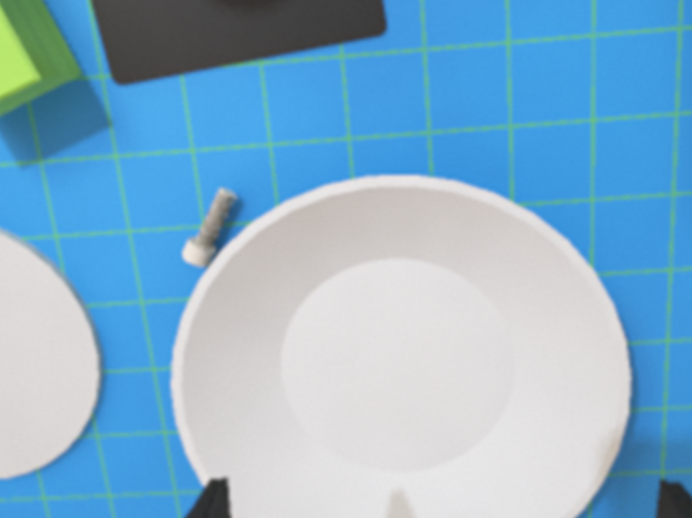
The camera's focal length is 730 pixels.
How far is the bolt seen at (209, 228) away from the plate seen at (402, 380), in cm?

about 8.1 cm

What distance is the bolt seen at (209, 228) from the camera at, in cm?

about 22.9 cm

I want to know how far pixel (303, 387) is from the camera. Use cm.

about 24.7 cm

Camera-to-plate seen at (402, 380) range, in cm?

about 24.4 cm

